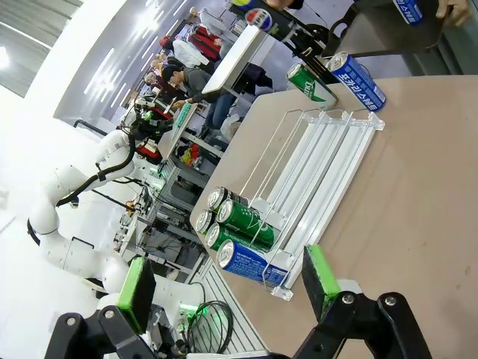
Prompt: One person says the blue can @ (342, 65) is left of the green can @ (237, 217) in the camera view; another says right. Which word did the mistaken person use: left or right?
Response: left

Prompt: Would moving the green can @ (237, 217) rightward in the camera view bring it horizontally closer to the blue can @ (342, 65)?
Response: yes

